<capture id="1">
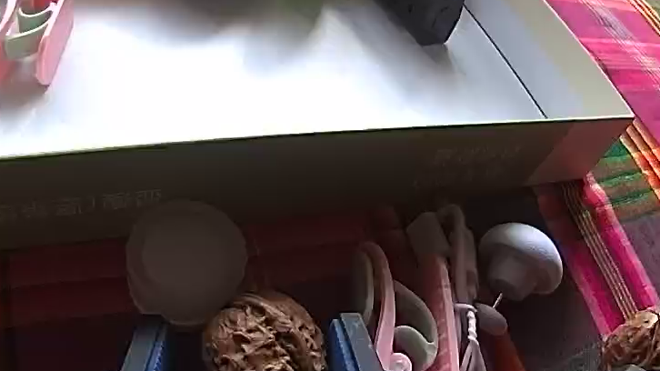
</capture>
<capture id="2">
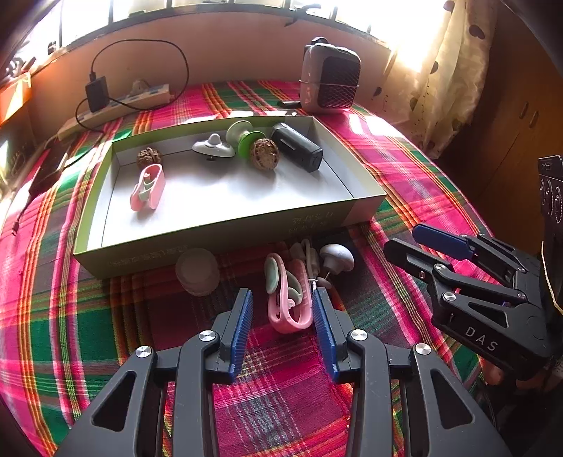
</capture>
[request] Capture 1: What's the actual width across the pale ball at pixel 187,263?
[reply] Around 0.027 metres across.
